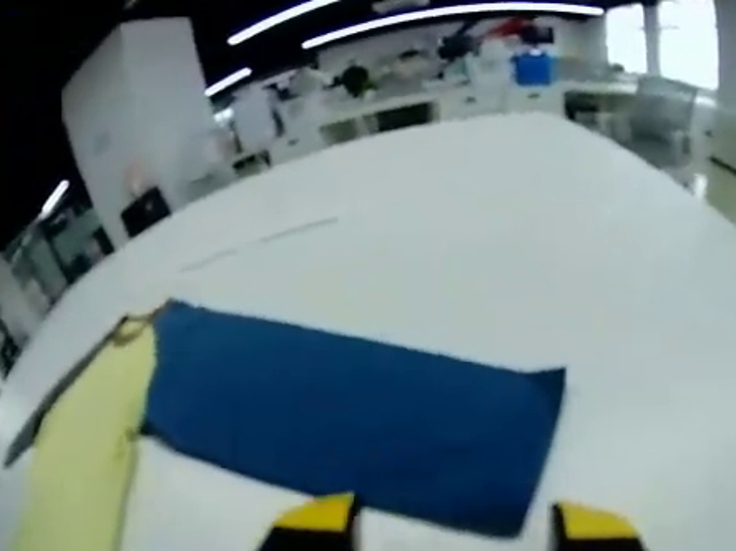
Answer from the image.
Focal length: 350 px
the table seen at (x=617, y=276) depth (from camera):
7.8 inches.
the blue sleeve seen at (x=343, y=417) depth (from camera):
7.0 inches.
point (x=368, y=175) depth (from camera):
23.0 inches.
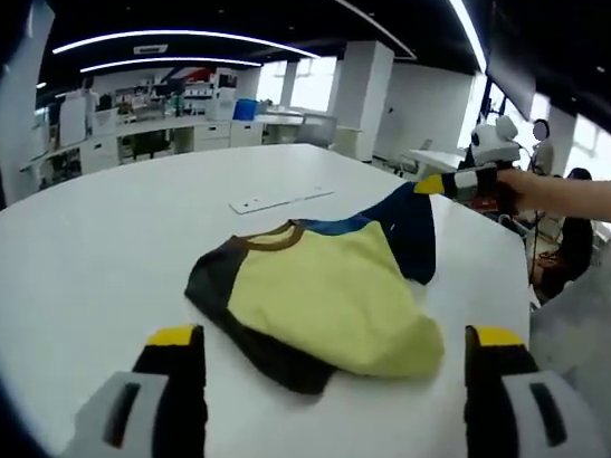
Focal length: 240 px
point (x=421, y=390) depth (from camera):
7.3 inches.
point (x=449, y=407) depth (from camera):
6.3 inches.
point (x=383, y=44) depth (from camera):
138.0 inches.
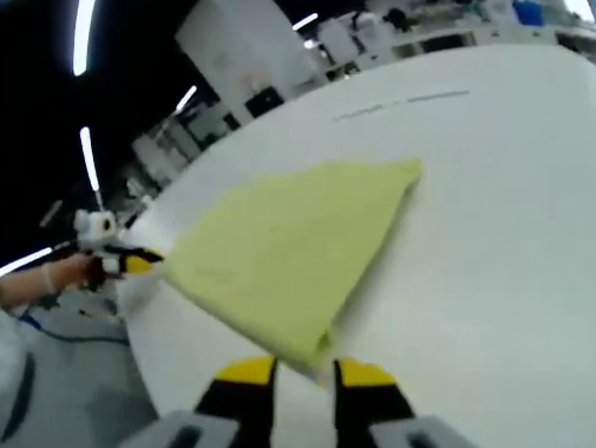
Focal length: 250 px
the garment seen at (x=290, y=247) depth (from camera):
8.7 inches.
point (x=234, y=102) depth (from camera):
117.6 inches.
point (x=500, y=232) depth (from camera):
5.0 inches.
